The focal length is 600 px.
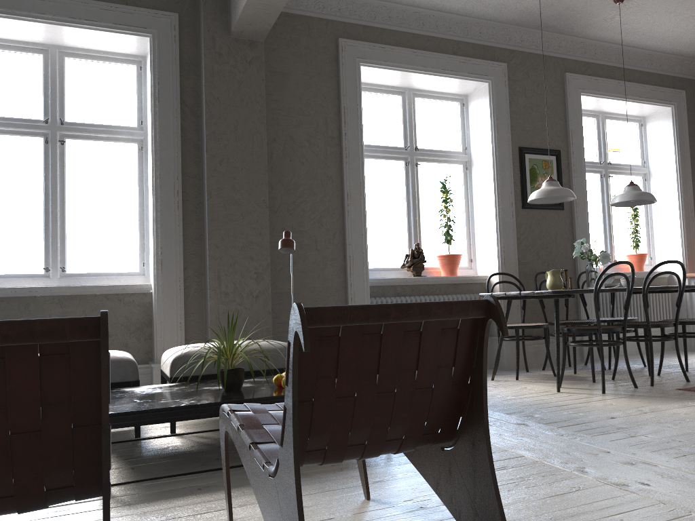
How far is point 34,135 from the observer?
14.9 ft

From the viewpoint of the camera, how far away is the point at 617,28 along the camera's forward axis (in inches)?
235

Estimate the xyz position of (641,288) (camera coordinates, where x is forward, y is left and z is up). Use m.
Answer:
(4.63, -2.07, -0.22)

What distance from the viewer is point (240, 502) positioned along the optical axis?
2177 millimetres

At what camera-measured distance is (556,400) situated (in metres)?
3.97

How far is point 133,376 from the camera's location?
333 cm

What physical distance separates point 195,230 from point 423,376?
3497 millimetres

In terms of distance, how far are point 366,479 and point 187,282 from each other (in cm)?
282

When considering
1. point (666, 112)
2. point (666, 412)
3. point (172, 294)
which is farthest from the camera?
point (666, 112)

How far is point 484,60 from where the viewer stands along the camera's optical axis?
5.79 metres

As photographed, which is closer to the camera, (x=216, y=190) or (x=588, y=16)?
(x=216, y=190)

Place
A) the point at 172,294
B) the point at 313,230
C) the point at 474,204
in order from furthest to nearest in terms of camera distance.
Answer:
1. the point at 474,204
2. the point at 313,230
3. the point at 172,294

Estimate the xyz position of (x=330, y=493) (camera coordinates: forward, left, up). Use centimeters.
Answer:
(224, 16, -87)

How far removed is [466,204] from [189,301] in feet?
9.64

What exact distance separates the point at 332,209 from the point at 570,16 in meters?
2.95

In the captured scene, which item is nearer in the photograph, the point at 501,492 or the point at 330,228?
the point at 501,492

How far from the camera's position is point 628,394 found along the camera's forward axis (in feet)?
13.4

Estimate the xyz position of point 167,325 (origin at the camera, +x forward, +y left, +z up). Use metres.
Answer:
(4.43, 1.52, -0.48)

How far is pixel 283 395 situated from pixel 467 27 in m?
4.31

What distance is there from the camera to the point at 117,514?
6.88 ft

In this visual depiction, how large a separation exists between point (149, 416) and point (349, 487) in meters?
0.90

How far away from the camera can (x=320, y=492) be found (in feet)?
7.41

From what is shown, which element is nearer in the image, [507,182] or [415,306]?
[415,306]
